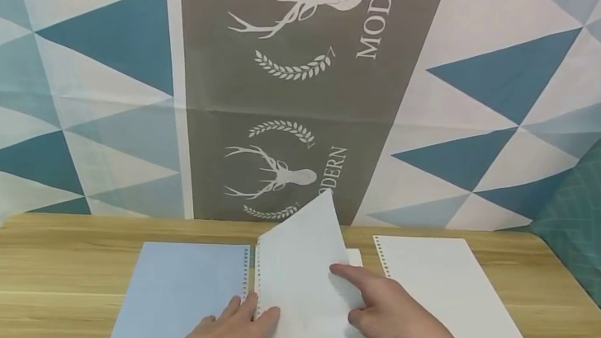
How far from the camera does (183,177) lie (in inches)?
24.72

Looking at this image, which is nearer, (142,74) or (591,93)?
(142,74)

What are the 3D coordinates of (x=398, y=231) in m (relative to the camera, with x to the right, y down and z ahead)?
(0.185, 0.133, 0.735)

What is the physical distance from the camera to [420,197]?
0.690 metres

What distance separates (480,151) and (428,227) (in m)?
0.207

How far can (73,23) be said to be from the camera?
18.41 inches

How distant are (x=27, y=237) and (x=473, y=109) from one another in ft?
2.408

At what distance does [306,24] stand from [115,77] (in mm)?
260

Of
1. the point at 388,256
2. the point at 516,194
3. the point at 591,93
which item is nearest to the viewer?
the point at 591,93

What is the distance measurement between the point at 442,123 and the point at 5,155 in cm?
66.0

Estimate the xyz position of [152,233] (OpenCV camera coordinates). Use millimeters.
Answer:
(-259, 125, 644)

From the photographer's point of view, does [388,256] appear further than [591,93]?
Yes

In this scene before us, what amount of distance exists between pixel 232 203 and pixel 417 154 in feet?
1.057

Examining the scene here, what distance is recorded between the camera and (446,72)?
1.748ft

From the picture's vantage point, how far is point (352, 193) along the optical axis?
66.7cm

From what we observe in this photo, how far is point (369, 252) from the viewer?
677 millimetres

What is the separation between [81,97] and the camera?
1.697 ft

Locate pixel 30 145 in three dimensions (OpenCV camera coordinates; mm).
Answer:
(-412, -40, 558)

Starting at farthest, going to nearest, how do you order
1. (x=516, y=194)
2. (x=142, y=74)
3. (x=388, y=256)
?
1. (x=516, y=194)
2. (x=388, y=256)
3. (x=142, y=74)

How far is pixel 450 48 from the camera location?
514 mm

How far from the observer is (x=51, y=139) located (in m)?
0.559

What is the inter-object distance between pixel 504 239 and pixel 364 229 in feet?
0.868
